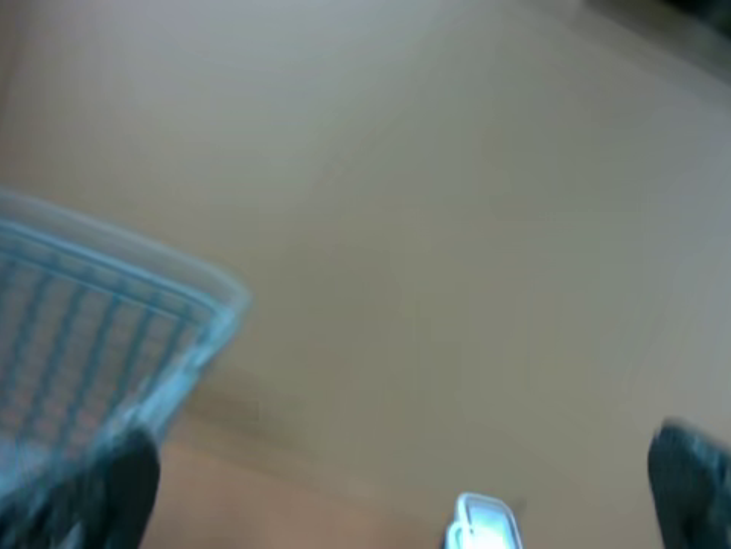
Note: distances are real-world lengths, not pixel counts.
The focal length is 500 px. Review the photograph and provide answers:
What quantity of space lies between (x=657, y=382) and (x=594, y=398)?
0.09 metres

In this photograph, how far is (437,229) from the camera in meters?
0.56

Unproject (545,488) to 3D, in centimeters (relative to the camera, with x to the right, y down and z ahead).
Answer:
(25.1, 29.7, 66.3)

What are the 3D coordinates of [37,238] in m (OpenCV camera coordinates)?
(-0.262, -0.029, 0.417)

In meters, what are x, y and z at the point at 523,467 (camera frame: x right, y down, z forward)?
(0.214, 0.262, 0.652)

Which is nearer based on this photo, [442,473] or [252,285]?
[252,285]

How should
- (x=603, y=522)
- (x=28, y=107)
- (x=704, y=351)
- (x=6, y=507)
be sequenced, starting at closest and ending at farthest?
(x=6, y=507) < (x=28, y=107) < (x=704, y=351) < (x=603, y=522)

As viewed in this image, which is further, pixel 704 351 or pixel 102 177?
pixel 704 351

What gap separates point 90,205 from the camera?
55.2 cm

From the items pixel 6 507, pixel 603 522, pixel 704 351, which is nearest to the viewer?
pixel 6 507

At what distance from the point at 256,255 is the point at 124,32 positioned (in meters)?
0.25

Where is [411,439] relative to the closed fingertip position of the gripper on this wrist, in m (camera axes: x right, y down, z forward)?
(0.054, 0.180, 0.543)

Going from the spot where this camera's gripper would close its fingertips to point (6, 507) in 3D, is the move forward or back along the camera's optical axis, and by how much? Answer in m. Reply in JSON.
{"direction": "back", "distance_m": 0.028}

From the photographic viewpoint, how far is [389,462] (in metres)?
0.65

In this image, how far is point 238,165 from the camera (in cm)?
54.0

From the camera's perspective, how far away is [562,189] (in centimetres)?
54.6

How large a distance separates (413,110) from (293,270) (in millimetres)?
221

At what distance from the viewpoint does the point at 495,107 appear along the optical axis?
522mm

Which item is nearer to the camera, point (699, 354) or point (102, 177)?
point (102, 177)

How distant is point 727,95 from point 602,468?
49.6cm

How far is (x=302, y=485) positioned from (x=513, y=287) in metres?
0.36

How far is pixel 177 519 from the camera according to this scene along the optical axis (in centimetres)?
51.6

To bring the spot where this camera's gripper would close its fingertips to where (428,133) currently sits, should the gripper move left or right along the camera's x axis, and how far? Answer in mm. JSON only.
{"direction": "right", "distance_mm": 62}

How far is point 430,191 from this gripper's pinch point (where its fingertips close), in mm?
474

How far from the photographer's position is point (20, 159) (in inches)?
21.23

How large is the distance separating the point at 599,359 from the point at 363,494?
0.35 m

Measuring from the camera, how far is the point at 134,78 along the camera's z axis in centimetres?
51.6
